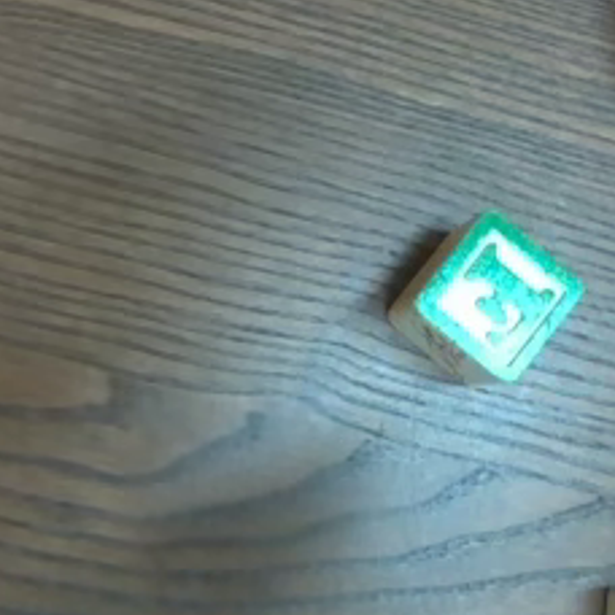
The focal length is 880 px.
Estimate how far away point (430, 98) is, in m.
0.234
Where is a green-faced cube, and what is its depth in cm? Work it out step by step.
Position in the image: (478, 311)
Opposite edges: (438, 362), (535, 243)
Apparent size = √((535 - 438)² + (362 - 243)²) = 154 px
Physical size ≈ 3.6 cm
Depth = focal length · physical size / apparent size = 880 · 3.6 / 154 = 20.6 cm
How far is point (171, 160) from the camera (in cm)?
22.7
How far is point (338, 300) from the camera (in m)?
0.229
